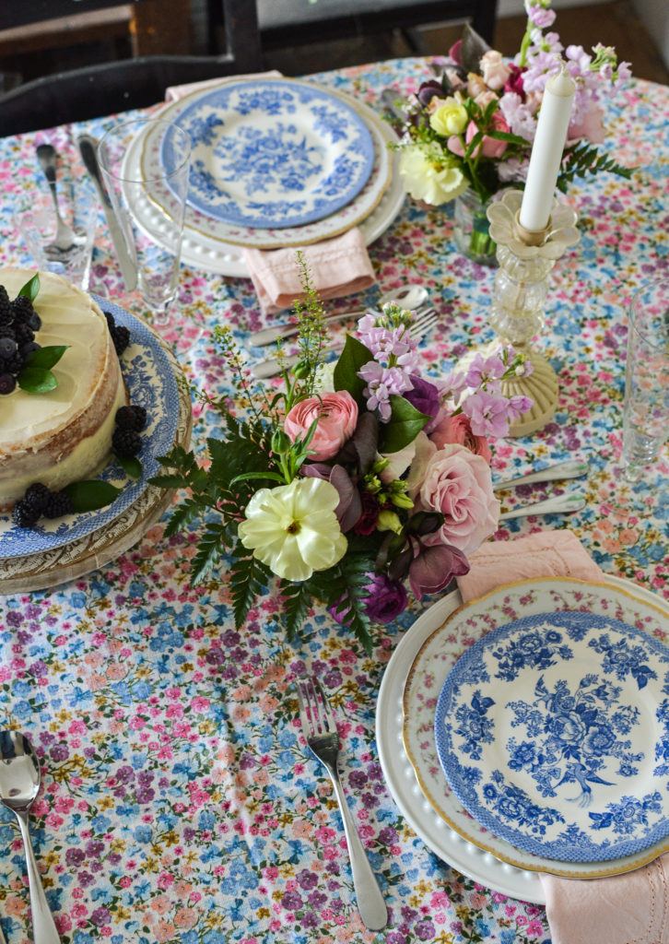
In the real world, the longest dimension of the silver spoon located at (291, 328) is about 7 in.
The distance between the lens and the clear drinking glass located at (162, 208) is 49 in.
The real width of the small floral arrangement located at (347, 473) is roughly 11 in.
In real life, the glass candlestick holder located at (527, 298) is about 8 in long.
The estimated length of the clear drinking glass located at (162, 208) is 8 in.
